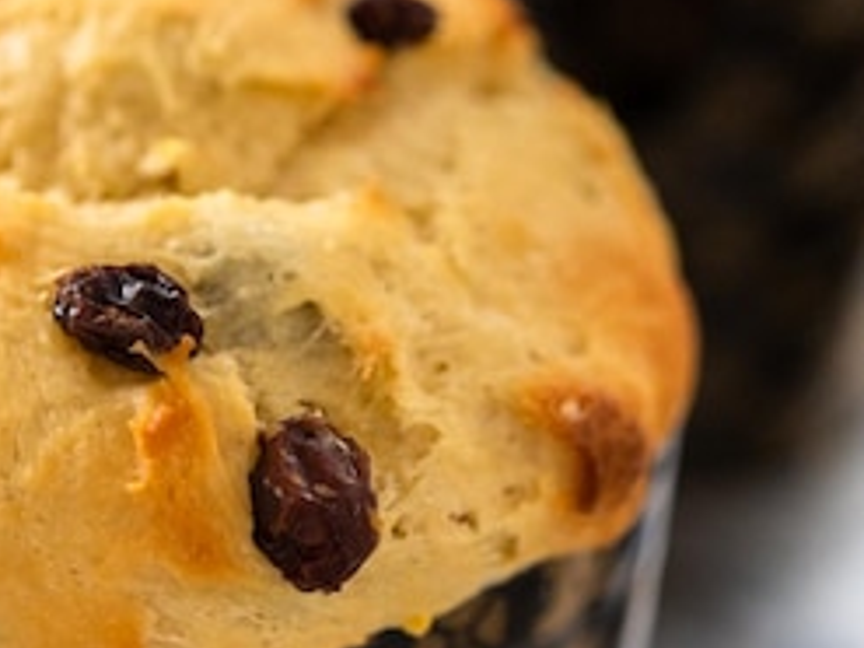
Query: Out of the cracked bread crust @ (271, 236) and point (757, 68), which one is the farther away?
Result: Point (757, 68) is further.
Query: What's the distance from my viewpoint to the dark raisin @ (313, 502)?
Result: Close to 319 millimetres.
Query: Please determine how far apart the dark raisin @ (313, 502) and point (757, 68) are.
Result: The distance is about 129 millimetres.
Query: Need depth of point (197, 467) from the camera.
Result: 321 millimetres, roughly.
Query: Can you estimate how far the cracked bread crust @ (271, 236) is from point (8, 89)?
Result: Best guess: 30 millimetres.
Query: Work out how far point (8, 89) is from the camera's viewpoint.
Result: The camera is 350 millimetres from point (8, 89).
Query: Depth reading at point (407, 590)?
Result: About 325 millimetres from the camera.
